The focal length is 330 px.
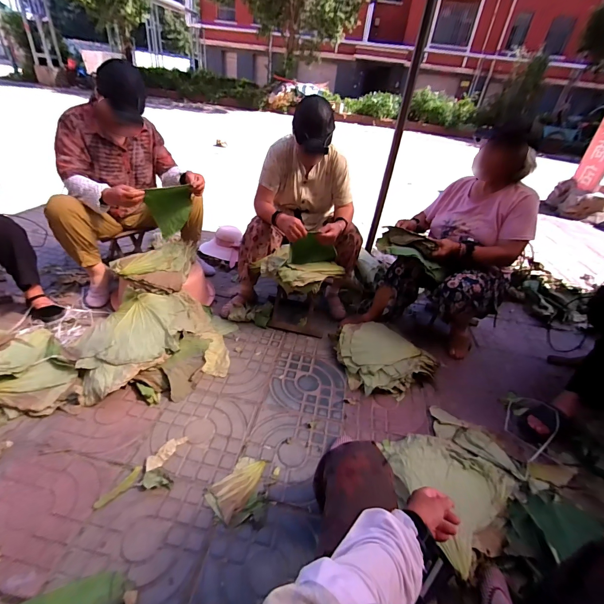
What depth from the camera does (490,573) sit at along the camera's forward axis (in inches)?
30.76

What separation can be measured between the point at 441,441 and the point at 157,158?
5.624 ft

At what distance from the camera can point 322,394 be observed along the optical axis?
4.112 ft

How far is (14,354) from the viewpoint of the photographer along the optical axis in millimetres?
1144

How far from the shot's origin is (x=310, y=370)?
134.5cm

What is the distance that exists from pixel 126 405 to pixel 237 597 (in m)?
0.648

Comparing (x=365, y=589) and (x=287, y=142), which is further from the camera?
(x=287, y=142)

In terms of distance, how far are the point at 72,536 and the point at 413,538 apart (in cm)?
81.5

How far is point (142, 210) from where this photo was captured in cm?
164.6

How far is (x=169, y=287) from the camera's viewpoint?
1403 mm

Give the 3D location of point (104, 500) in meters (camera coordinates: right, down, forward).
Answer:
(-0.515, 0.516, 0.850)

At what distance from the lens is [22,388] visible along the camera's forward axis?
1.081 m

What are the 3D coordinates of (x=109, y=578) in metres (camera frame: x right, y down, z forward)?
(-0.424, 0.611, 0.720)

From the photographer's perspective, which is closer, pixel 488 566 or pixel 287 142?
pixel 488 566

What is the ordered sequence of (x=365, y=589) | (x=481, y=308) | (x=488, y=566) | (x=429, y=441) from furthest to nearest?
(x=481, y=308), (x=429, y=441), (x=488, y=566), (x=365, y=589)

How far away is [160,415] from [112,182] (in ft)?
3.649

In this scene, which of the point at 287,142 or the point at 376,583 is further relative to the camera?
the point at 287,142

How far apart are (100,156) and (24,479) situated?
4.156 feet

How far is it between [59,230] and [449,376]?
172.8cm

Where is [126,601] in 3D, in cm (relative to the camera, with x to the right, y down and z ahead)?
(-36.4, 62.0, 67.5)

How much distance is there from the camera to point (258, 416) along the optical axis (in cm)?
112.4

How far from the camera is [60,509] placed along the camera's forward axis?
82.1cm

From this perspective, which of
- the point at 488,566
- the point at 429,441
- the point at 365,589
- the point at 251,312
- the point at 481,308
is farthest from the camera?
the point at 251,312
